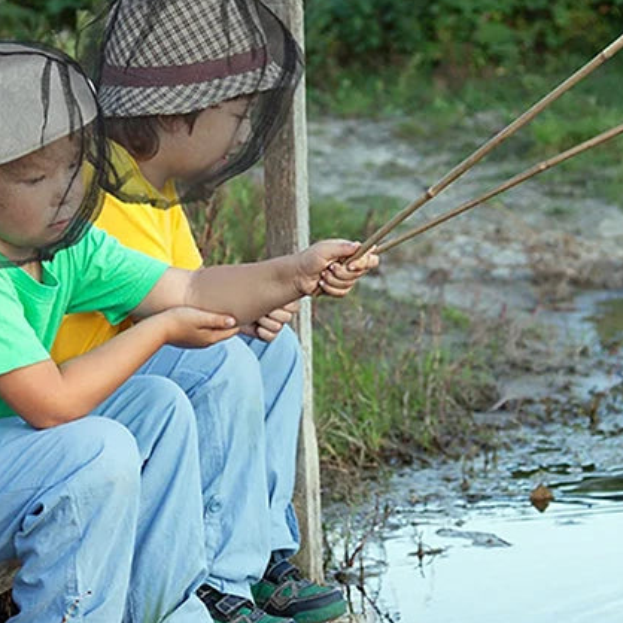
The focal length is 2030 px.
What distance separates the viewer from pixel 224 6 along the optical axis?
3.92 metres

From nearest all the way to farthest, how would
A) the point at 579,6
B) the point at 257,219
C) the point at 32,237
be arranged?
the point at 32,237
the point at 257,219
the point at 579,6

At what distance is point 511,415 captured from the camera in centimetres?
615

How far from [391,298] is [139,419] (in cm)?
347

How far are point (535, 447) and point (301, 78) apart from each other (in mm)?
1998

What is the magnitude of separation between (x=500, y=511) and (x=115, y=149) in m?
1.84

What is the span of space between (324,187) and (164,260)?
181 inches

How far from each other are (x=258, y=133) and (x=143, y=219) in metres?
0.34

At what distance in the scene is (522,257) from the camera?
314 inches

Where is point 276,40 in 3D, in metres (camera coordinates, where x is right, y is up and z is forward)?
(-0.07, 0.53, 3.97)

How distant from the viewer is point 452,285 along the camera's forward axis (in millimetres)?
7598

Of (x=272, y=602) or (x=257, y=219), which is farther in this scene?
(x=257, y=219)

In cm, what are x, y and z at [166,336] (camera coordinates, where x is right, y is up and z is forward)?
(-27, -5, 379)

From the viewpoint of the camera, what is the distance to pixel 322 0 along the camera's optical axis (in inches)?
425

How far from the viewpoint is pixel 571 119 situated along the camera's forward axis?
9.60 m

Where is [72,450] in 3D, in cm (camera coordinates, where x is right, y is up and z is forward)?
(-42, -25, 359)

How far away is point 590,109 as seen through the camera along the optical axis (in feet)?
32.0

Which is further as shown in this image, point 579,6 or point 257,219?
point 579,6

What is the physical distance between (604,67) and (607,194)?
2205 millimetres

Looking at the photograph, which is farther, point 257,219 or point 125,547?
point 257,219

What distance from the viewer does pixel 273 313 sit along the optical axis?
165 inches

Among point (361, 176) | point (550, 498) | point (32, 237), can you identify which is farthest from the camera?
point (361, 176)

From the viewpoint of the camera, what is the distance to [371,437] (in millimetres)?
5654
